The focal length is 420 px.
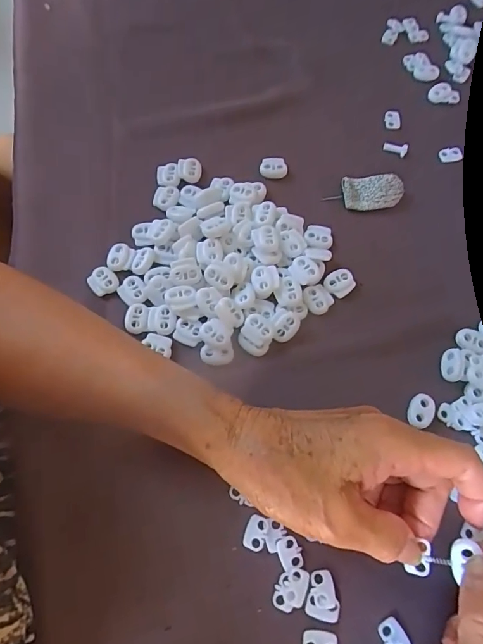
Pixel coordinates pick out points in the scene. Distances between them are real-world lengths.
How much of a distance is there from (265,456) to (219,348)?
99 mm

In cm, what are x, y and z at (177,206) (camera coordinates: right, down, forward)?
(-5.1, -9.1, 32.8)

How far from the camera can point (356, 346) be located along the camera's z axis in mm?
290

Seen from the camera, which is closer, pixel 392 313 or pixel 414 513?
pixel 414 513

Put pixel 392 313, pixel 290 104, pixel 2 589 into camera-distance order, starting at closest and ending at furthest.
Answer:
pixel 2 589, pixel 392 313, pixel 290 104

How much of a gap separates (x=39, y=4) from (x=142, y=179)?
204 mm

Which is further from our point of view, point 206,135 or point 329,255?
point 206,135

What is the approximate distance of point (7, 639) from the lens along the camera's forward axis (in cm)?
20.1

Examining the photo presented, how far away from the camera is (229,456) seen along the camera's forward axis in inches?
8.01

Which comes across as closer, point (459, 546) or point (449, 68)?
point (459, 546)

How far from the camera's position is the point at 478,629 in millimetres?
175

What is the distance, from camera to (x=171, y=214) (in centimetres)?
32.0

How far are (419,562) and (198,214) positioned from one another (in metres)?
0.260

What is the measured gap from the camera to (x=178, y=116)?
1.227ft

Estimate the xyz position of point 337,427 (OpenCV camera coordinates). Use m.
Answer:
(0.046, 0.051, 0.203)

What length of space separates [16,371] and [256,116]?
0.286 m

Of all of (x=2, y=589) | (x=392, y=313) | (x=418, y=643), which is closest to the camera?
(x=2, y=589)

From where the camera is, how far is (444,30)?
403 millimetres

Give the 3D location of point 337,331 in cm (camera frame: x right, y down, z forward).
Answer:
(6.8, 0.7, 29.2)

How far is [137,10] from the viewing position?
0.507 m

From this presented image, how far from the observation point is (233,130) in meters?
0.376

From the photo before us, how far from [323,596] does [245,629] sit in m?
0.046

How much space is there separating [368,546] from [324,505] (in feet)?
0.095
